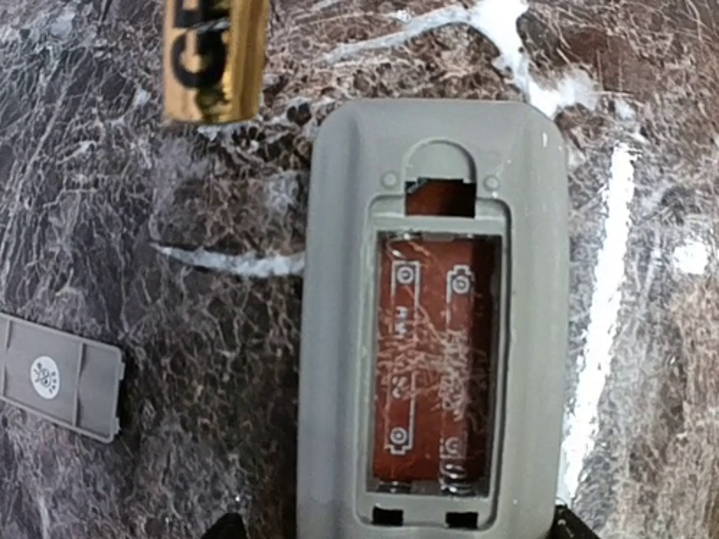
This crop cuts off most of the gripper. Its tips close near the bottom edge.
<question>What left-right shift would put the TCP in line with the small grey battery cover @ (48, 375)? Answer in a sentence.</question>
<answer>The lateral shift required before the jaws line up with the small grey battery cover is 3.5 inches to the left.</answer>
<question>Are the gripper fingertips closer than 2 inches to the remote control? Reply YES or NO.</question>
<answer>NO</answer>
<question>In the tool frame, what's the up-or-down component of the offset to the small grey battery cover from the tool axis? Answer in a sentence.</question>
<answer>Seen from the wrist camera, the small grey battery cover sits off the gripper axis vertically, at 0.8 inches up.</answer>
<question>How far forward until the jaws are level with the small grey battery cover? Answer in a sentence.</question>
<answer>The small grey battery cover lies ahead of the gripper tips, along the gripper axis, by 0.9 inches.</answer>
